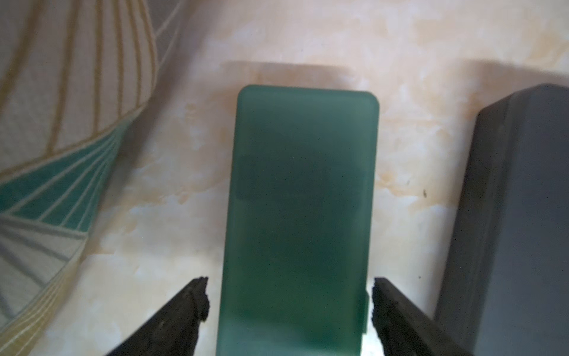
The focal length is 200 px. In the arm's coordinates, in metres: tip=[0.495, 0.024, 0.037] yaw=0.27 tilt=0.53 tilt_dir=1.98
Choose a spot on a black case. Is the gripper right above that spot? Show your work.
Black case: pixel (502, 308)
Where the gripper would land: (287, 289)
Offset right in the picture ≈ 0.095 m
Offset up in the picture ≈ -0.005 m
Picture right, in the arm's axes = (cos(yaw), sin(yaw)) = (cos(0.27), sin(0.27)) = (0.964, 0.267)
Picture up, in the arm's axes = (-sin(yaw), cos(yaw)) = (-0.267, 0.964)
Move = offset right × picture right + offset up × picture up = 0.095 × (0.964, 0.267) + (-0.005) × (-0.267, 0.964) = (0.093, 0.021) m
Target = tip + move = (0.495, 0.024) + (0.093, 0.021) = (0.588, 0.045) m
Length of the move = √(0.093² + 0.021²) = 0.095 m
Lined up (within 0.02 m)? 0.095 ≥ 0.02, so no
